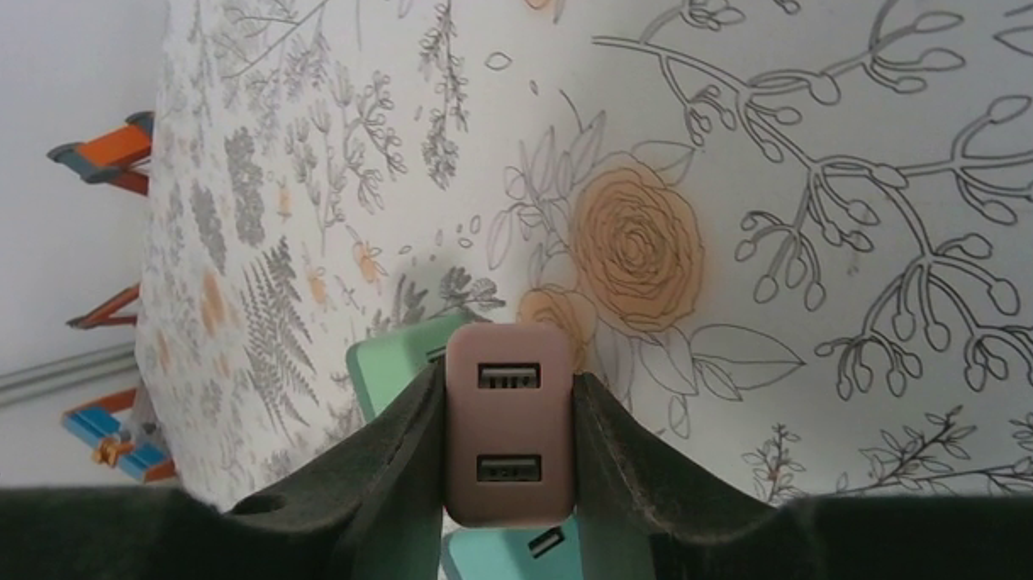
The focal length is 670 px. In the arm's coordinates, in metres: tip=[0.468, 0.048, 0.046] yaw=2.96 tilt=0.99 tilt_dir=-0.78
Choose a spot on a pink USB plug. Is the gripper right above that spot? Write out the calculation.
Pink USB plug: at (508, 446)
Spot straight below the gripper: (606, 348)
Offset right in the picture ~ 0.018 m (measured in the arm's xy plane; from this camera angle, the point appears left of the landing spot)
Offset up in the picture ~ -0.001 m
Picture right, in the arm's axes = (cos(yaw), sin(yaw)) = (cos(2.96), sin(2.96)) = (-0.984, 0.181)
Picture up, in the arm's axes = (-sin(yaw), cos(yaw)) = (-0.181, -0.984)
Move = offset right * picture right + offset up * picture up = 0.018 * (-0.984, 0.181) + (-0.001) * (-0.181, -0.984) = (-0.018, 0.004) m
New position = tip + move = (0.468, 0.048) + (-0.018, 0.004) = (0.450, 0.052) m
Length of the move = sqrt((-0.018)**2 + 0.004**2) = 0.018 m
Lined up (within 0.02 m)? 0.018 < 0.02, so yes
